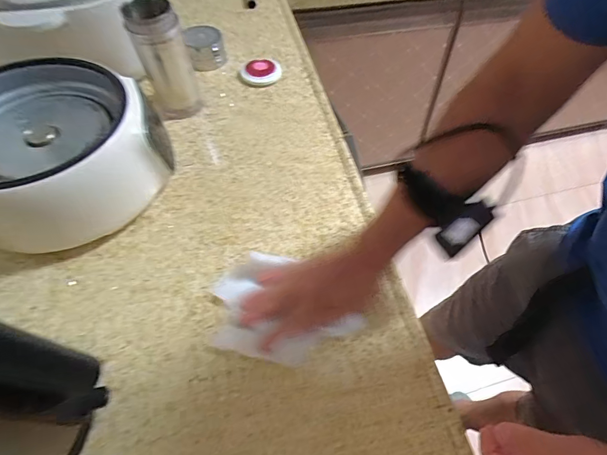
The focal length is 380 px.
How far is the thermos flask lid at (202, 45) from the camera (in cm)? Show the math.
Edge pixels: (204, 25), (204, 71)
True size ≈ 8.4 cm
Size in the image = 71 - 25 = 46 px
Distance = focal length · true size / size in the image = 380 · 8.4 / 46 = 69.4 cm
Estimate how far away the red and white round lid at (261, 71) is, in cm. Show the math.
Edge pixels: (239, 73), (282, 73)
True size ≈ 7.7 cm
Size in the image = 282 - 239 = 43 px
Distance = focal length · true size / size in the image = 380 · 7.7 / 43 = 68.0 cm
